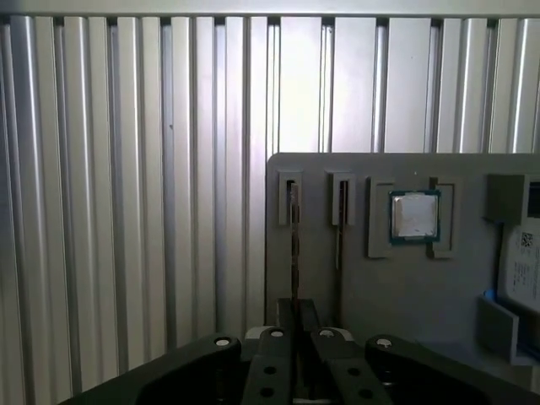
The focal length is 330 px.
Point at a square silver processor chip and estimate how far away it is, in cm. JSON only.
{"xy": [415, 210], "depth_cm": 23.0}
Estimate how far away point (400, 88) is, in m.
0.239
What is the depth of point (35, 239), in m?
0.255
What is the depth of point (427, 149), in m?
0.244
